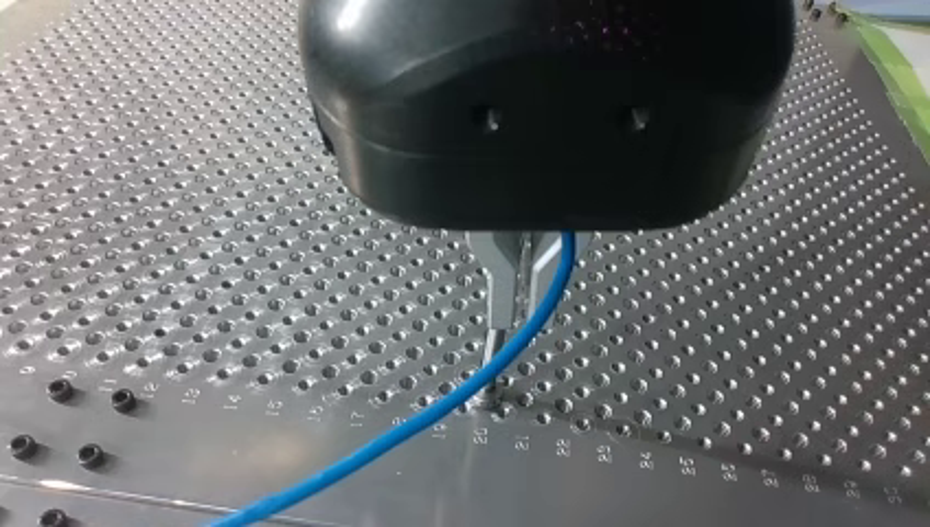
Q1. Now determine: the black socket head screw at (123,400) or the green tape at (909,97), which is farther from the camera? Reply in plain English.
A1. The green tape is the more distant one.

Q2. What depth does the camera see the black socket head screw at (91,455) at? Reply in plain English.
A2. Roughly 29.2 centimeters.

